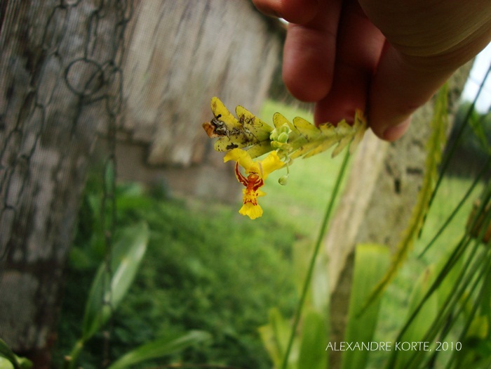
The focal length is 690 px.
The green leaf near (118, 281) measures 1.4 inches across.
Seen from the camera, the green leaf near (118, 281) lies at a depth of 28.4 inches.
